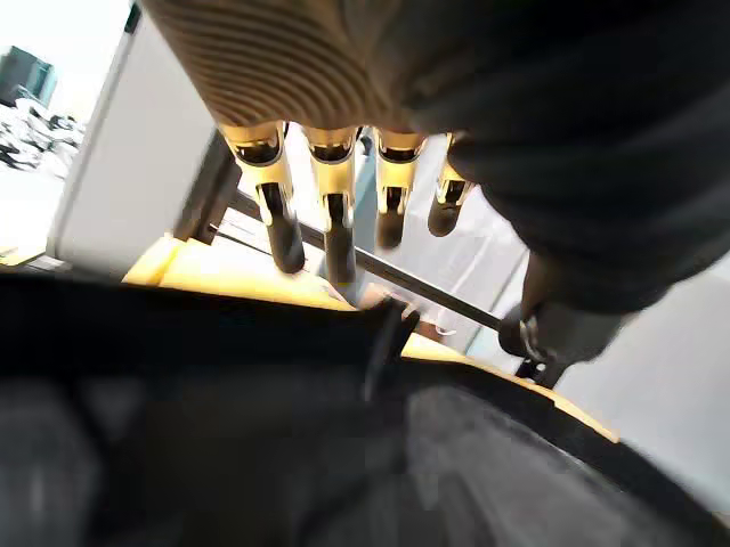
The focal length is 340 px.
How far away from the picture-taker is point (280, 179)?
0.420 ft

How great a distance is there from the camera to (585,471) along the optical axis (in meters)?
0.16

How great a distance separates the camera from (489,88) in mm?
44

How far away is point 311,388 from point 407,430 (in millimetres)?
44

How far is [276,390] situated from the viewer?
130 mm

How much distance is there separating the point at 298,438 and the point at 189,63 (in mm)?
107

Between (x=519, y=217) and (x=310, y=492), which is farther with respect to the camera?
(x=310, y=492)

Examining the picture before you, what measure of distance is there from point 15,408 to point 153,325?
1.47 inches

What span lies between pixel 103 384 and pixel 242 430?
1.73 inches

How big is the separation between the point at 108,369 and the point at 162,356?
1.5 cm

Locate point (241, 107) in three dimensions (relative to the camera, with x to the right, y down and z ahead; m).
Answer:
(-0.028, -0.037, 0.073)

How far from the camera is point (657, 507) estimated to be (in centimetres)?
15.4

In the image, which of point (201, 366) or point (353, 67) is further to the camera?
point (201, 366)

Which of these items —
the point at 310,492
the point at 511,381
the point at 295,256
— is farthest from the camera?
the point at 511,381

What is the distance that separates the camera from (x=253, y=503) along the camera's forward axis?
94mm

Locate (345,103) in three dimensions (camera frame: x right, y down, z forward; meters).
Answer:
(-0.006, -0.035, 0.067)

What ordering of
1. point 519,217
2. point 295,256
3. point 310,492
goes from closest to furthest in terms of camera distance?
point 519,217 → point 310,492 → point 295,256

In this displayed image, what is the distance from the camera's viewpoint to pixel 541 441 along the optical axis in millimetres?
180

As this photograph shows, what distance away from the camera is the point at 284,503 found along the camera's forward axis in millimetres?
97

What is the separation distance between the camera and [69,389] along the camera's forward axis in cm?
10.0

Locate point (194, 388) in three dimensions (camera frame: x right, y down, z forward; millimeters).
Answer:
(-60, 35, 116)

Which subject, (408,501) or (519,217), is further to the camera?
(408,501)

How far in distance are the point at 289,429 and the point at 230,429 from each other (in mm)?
19
